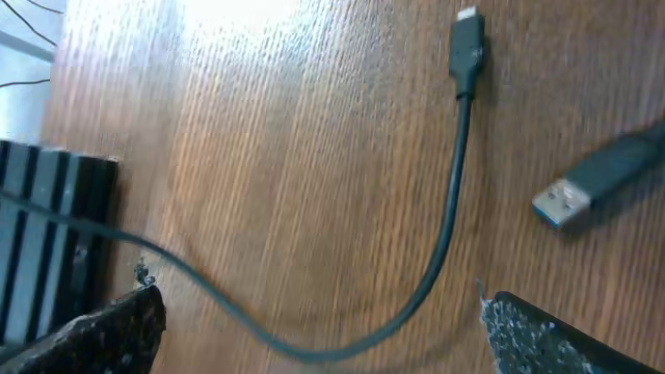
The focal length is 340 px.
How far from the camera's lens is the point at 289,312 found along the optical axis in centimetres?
14.6

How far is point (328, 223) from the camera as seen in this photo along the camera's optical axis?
0.144m

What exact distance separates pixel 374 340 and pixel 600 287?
0.083 metres

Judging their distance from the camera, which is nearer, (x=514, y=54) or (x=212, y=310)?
(x=514, y=54)

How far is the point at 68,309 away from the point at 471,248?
0.614 ft

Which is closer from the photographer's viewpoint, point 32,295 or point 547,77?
point 547,77

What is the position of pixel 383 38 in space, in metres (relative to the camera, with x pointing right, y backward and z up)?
(0.021, -0.142, 0.063)

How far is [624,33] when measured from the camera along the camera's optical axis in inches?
4.71

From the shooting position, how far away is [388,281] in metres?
0.136

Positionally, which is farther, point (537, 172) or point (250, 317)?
point (250, 317)

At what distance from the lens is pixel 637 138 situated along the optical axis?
11.6cm

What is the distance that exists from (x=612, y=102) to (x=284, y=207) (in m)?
0.131

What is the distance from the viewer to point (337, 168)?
145 mm

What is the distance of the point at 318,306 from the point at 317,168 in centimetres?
5.9

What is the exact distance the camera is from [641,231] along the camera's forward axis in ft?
0.377

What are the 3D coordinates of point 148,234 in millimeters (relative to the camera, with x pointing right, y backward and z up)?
(-93, -168, -23)

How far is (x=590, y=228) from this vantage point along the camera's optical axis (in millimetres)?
119

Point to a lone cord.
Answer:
(454, 192)
